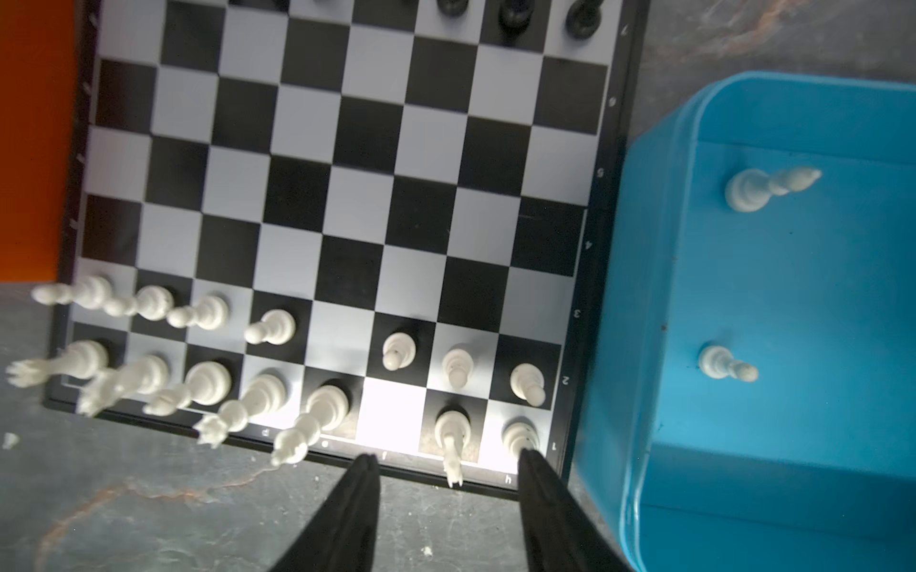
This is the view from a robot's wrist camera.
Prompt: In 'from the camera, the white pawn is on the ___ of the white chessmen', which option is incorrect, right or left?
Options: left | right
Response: left

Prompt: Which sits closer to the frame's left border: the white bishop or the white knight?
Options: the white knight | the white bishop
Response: the white knight

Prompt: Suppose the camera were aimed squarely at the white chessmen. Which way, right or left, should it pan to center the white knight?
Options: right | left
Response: right

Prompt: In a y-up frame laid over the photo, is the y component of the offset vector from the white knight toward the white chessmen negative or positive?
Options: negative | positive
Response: positive

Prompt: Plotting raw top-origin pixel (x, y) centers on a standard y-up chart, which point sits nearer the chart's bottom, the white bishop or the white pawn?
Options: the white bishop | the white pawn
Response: the white bishop

